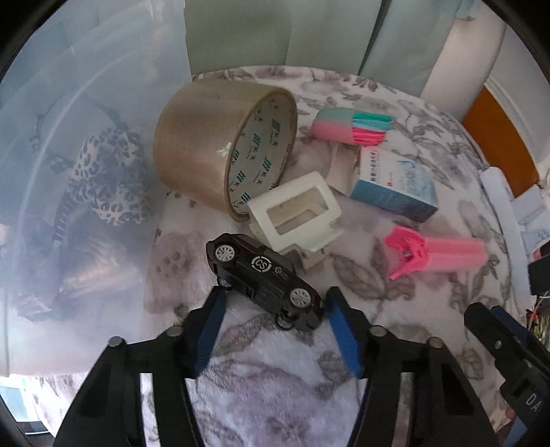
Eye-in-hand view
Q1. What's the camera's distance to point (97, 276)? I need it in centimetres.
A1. 11.2 centimetres

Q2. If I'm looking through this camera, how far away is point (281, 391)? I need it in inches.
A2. 4.0 inches

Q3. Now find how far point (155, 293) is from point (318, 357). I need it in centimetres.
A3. 11.5 centimetres

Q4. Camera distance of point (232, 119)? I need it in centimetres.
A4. 8.5 centimetres

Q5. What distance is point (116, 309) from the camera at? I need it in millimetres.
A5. 120 millimetres

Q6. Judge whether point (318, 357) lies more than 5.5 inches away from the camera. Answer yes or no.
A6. no

